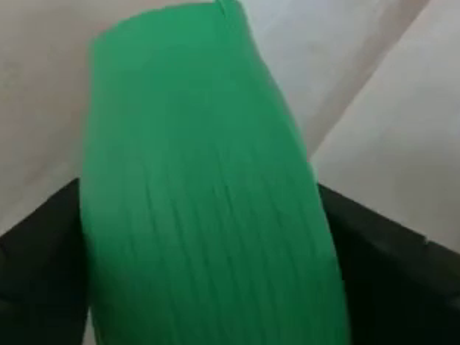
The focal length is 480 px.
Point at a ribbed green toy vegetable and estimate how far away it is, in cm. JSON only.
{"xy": [218, 298], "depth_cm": 7.0}
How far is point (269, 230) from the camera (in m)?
0.073
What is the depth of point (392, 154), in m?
0.121
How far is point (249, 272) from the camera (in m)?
0.071
